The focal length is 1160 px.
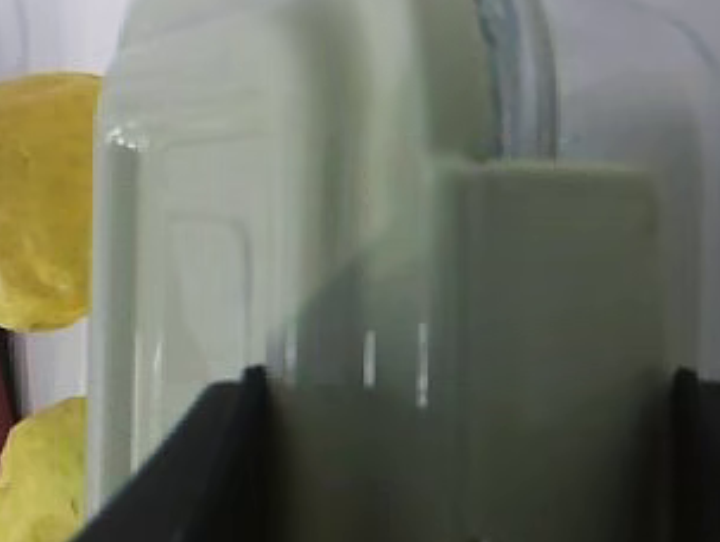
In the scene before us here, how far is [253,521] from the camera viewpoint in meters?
0.104

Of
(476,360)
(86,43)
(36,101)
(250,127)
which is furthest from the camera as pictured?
(86,43)

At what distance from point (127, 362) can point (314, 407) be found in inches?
2.44

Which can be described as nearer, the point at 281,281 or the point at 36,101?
the point at 281,281

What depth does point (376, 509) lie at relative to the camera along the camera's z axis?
106mm

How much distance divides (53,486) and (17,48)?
0.266 meters

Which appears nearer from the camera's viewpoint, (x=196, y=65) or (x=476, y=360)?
(x=476, y=360)

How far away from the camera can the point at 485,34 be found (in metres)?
0.108

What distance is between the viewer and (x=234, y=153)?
0.135 m

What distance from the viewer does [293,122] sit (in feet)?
0.383

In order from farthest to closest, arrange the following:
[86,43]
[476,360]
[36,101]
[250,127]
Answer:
[86,43] > [36,101] > [250,127] > [476,360]

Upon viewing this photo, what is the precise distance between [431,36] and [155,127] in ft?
0.204

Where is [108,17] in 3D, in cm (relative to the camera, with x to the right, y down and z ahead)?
(-8.5, -8.6, 40.2)

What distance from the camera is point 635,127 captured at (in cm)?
16.4

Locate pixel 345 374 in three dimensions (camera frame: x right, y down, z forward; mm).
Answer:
(-1, 10, 110)

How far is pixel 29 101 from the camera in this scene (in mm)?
321

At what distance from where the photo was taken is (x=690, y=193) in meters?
0.155

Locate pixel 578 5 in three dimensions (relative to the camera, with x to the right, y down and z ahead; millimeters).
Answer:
(33, -41, 174)

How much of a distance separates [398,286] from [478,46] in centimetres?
2.4

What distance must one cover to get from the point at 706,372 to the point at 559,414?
57 millimetres

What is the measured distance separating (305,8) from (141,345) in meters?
0.064

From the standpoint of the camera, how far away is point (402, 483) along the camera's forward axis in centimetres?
10.3

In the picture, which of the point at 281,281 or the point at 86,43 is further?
the point at 86,43
